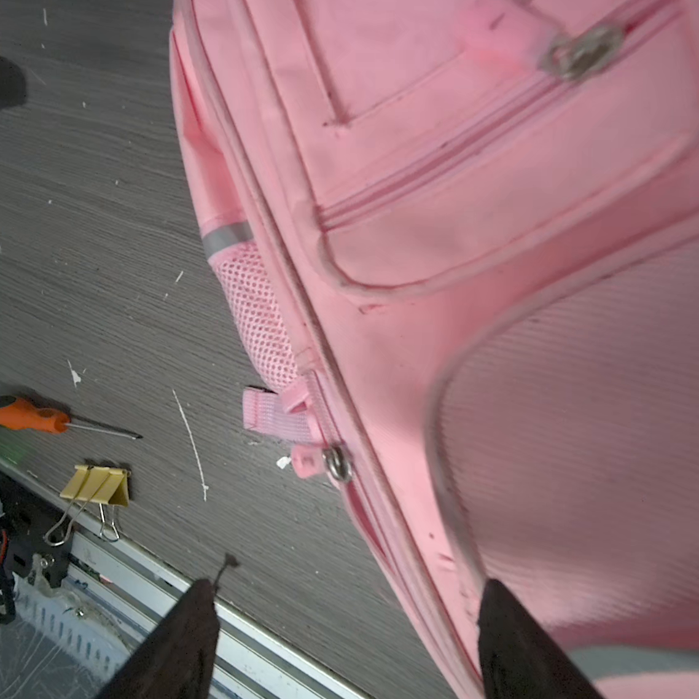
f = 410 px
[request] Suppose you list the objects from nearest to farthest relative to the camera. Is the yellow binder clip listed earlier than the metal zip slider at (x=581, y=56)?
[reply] no
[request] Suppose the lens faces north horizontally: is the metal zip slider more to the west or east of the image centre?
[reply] east
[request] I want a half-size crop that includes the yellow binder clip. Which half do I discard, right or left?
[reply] right
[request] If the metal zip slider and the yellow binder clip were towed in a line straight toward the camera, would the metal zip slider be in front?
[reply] yes
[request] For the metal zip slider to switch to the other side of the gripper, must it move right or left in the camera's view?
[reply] left
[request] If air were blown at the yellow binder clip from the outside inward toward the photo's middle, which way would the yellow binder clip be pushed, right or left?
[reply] right
